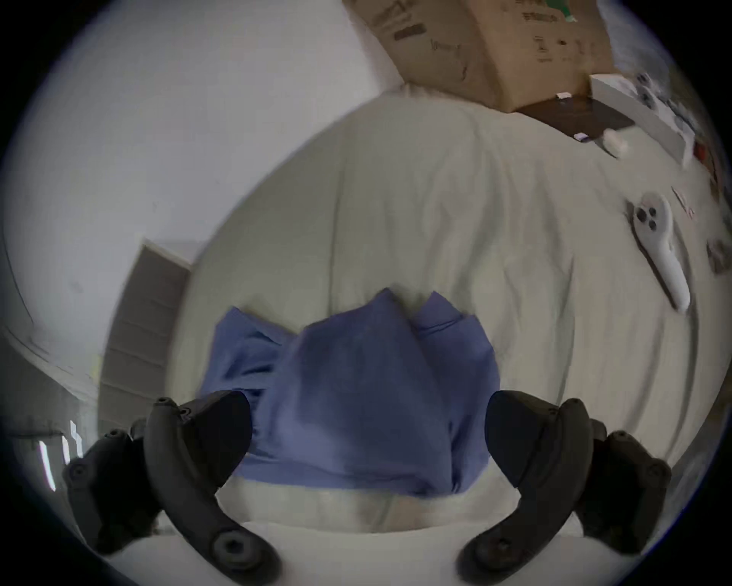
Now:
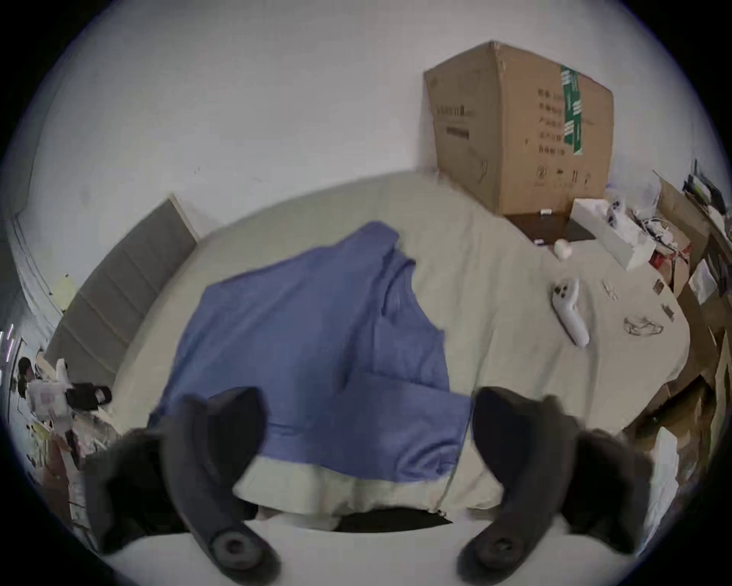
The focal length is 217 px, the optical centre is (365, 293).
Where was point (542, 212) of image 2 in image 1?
[560, 96]
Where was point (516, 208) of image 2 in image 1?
[527, 96]
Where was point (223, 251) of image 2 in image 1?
[208, 274]
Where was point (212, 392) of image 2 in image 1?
hidden
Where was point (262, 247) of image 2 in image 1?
[235, 257]
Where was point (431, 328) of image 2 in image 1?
[468, 336]
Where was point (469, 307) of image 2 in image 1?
[525, 276]
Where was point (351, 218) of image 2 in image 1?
[316, 181]
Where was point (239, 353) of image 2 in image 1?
hidden
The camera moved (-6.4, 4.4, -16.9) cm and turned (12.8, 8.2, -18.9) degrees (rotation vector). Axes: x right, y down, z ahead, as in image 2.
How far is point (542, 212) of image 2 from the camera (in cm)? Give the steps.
In image 1: (560, 96)
Lens distortion: too large to triangulate
Estimated depth ≈ 50.3 cm
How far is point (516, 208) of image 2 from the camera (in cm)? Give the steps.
In image 1: (527, 96)
Lens distortion: too large to triangulate
Estimated depth ≈ 51.4 cm
